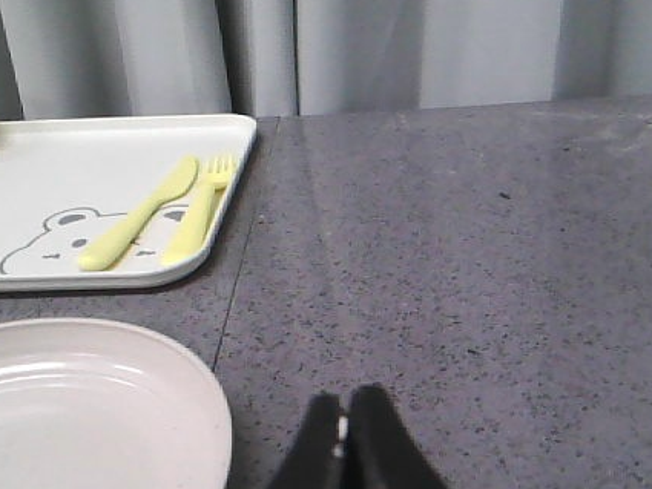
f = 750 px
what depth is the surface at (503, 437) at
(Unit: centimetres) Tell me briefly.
The surface at (503, 437) appears at a camera distance of 30.8cm.
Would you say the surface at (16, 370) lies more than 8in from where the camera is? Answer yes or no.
Yes
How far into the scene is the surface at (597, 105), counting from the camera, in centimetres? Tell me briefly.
The surface at (597, 105) sits 66.1cm from the camera.
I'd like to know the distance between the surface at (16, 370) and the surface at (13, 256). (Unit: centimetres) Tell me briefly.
Taking depth into account, the surface at (16, 370) and the surface at (13, 256) are 13.7cm apart.
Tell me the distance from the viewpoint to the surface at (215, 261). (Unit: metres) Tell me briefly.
Along the camera's viewing axis, the surface at (215, 261) is 0.455m out.
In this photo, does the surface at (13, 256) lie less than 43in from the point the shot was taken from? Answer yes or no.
Yes
